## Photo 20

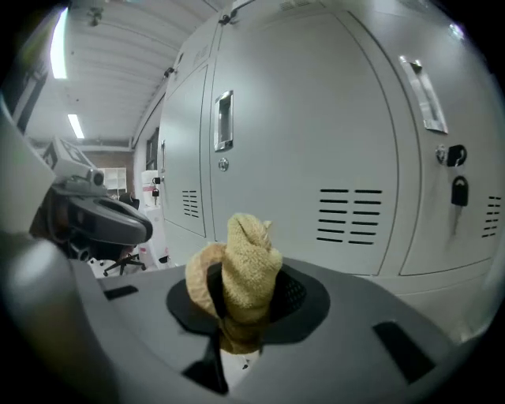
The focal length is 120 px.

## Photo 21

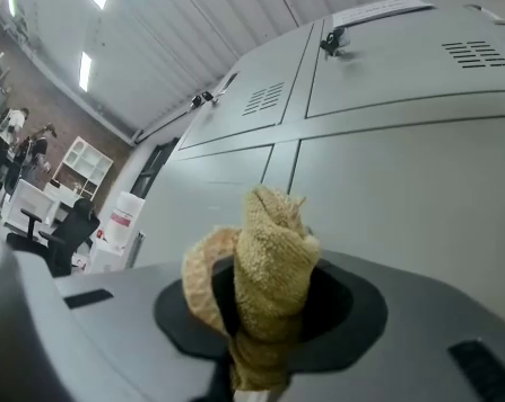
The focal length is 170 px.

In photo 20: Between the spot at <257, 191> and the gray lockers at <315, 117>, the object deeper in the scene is the spot at <257, 191>.
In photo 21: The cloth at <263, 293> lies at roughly 8 cm from the camera.
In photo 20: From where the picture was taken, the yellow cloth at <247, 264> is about 7 cm away.
